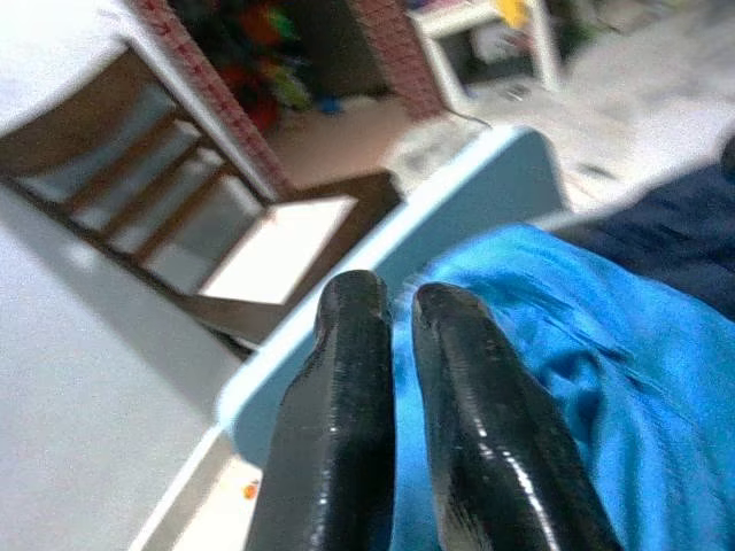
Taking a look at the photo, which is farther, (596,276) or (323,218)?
(323,218)

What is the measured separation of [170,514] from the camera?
3.472 ft

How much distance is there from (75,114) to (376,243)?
0.81 m

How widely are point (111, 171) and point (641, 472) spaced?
3.370 feet

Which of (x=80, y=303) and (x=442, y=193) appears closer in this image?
(x=442, y=193)

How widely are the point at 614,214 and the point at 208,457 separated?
1.09 meters

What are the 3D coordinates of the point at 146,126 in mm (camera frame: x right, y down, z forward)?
(-495, -323, 1019)

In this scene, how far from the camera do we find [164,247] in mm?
971

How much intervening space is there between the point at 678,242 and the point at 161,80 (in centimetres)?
104.7

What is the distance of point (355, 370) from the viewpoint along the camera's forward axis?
65 mm

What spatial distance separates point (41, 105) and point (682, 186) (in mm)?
1055

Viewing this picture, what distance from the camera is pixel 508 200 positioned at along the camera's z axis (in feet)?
1.41

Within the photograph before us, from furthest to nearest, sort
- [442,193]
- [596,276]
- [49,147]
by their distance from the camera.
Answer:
[49,147] → [442,193] → [596,276]

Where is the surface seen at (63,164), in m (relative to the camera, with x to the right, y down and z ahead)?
(-0.591, -0.209, 0.888)

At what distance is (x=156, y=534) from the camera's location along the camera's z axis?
103.5 centimetres

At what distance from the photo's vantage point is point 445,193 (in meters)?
0.40

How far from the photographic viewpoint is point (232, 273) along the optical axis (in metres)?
0.97

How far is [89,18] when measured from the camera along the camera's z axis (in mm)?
940

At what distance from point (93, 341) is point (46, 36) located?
60.3cm

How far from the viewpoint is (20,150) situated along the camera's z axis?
0.83m

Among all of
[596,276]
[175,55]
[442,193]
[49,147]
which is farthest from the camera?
[175,55]

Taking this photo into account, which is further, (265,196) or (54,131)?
(265,196)

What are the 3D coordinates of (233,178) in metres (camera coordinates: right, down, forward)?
(-0.348, -0.241, 1.179)
